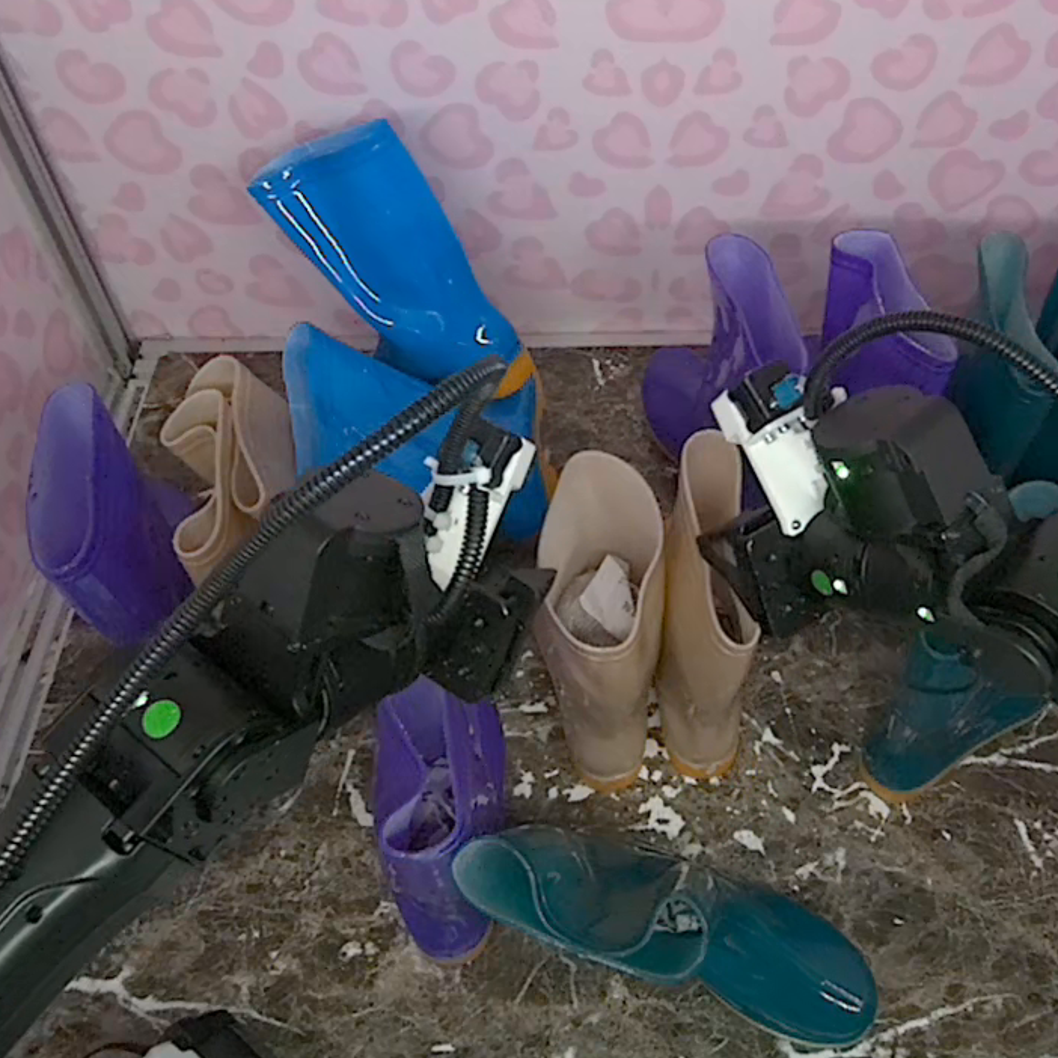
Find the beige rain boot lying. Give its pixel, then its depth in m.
(600, 573), 0.811 m
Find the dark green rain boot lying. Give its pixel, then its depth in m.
(772, 962), 0.773 m
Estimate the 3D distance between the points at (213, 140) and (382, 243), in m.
0.223
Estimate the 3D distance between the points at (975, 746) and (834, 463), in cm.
48.4
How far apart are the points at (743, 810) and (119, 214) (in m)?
0.839
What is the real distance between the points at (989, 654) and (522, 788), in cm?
51.0
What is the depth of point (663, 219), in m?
1.155
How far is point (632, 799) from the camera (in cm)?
90.7
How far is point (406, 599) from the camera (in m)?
0.496
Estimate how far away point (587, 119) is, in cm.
107.2
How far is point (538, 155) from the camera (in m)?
1.094
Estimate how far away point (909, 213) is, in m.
1.148
